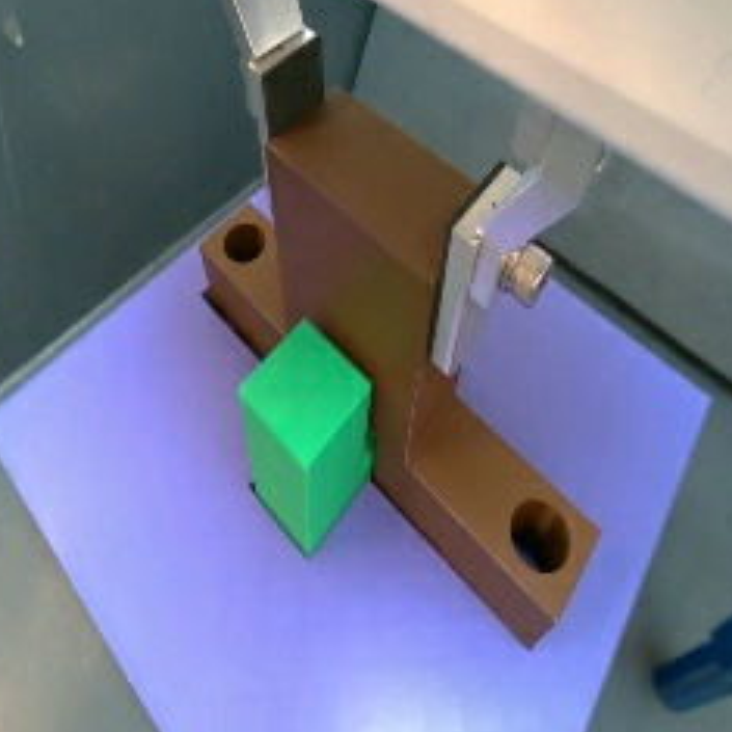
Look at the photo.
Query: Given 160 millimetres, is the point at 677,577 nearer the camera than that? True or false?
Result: False
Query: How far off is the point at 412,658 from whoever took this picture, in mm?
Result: 170 millimetres
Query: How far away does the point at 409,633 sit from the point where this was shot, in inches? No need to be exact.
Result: 7 inches
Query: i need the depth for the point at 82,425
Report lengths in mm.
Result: 197 millimetres
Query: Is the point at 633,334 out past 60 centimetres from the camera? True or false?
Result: False
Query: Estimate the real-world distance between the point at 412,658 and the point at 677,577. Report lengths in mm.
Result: 160 millimetres
